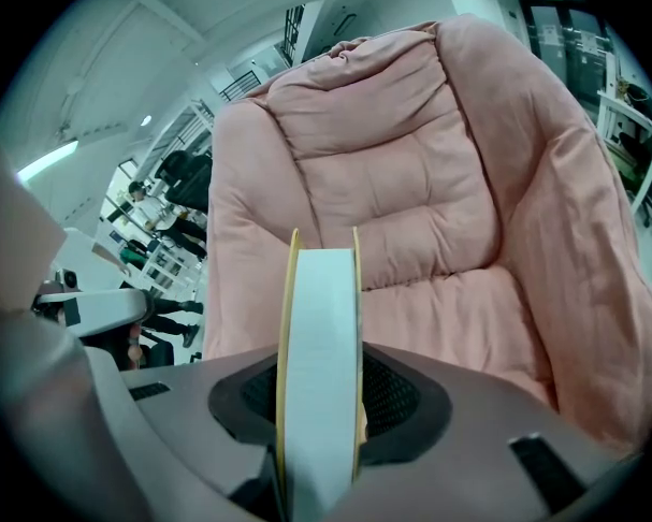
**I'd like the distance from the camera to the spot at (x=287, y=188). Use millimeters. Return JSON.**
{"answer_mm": 287}

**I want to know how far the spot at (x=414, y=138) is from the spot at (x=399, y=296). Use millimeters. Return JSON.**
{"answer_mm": 307}

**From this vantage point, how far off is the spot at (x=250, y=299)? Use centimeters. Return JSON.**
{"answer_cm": 22.5}

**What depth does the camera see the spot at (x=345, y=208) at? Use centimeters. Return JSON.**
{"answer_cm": 29.9}

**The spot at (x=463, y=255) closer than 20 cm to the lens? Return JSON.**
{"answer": false}

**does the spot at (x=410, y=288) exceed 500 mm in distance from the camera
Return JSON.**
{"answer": false}

